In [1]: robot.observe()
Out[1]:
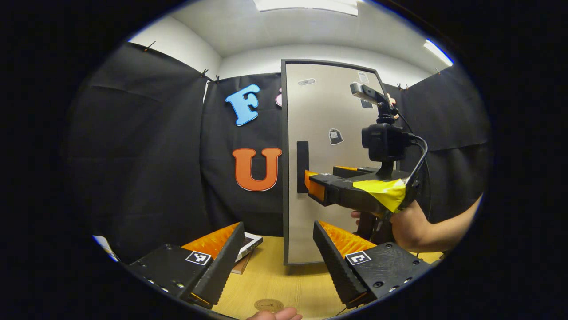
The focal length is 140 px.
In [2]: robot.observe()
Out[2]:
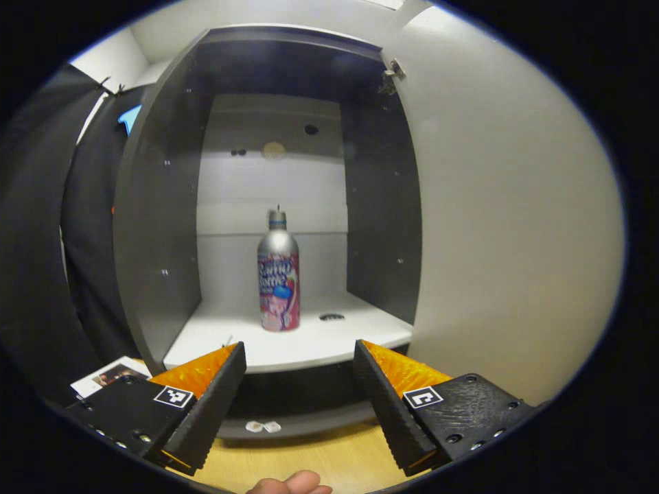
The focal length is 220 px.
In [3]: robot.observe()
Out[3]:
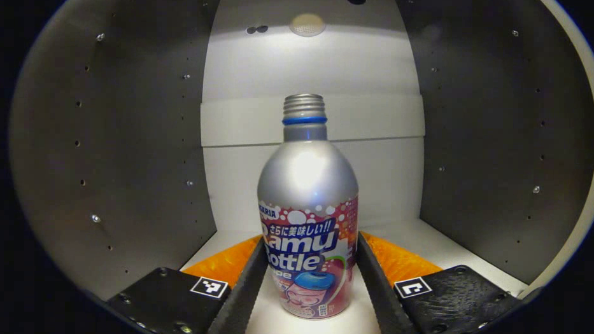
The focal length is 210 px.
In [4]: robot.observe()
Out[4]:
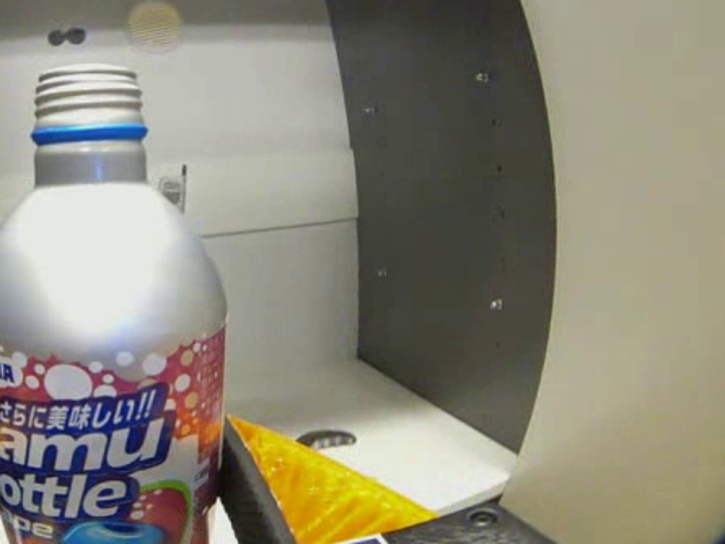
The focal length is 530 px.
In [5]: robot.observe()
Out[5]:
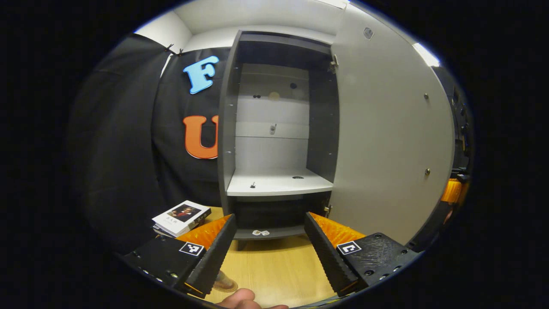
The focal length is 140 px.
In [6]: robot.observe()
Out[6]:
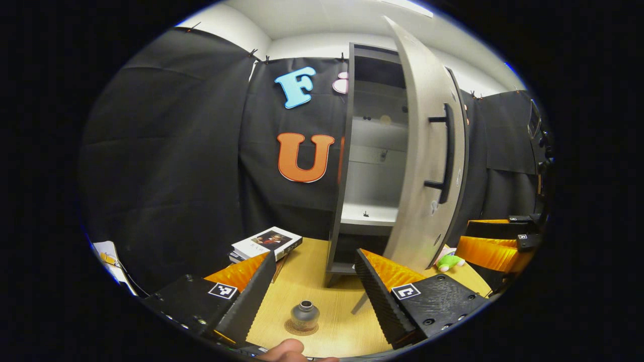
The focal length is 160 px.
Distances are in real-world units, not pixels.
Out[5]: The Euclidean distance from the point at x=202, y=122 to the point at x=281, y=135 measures 48.4 centimetres.
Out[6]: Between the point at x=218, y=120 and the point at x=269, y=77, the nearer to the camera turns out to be the point at x=218, y=120.
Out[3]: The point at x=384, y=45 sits 24.4 centimetres from the camera.
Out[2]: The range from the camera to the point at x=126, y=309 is 12.9 centimetres.
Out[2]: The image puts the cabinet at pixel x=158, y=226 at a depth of 20.9 centimetres.
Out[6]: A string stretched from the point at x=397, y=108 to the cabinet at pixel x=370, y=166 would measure 32.3 centimetres.
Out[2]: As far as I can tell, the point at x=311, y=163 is 48.6 centimetres from the camera.
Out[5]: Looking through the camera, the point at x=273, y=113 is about 59.7 centimetres away.
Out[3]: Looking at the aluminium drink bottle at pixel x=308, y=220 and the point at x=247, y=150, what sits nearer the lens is the aluminium drink bottle at pixel x=308, y=220.
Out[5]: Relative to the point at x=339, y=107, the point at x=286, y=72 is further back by 18.4 centimetres.
